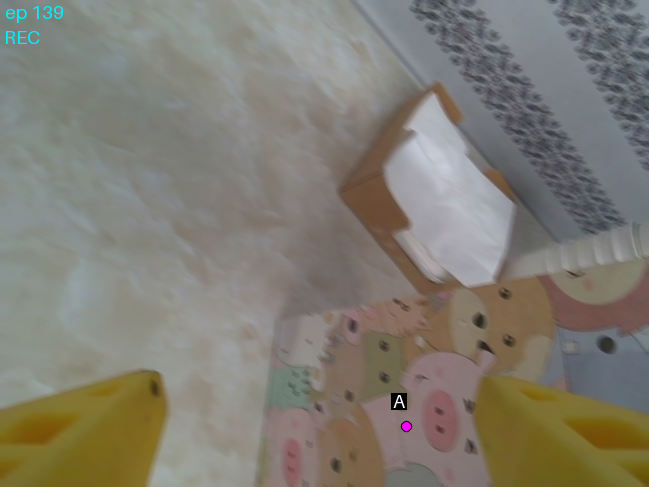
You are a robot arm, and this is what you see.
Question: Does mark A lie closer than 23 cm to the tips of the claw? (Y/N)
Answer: Y.

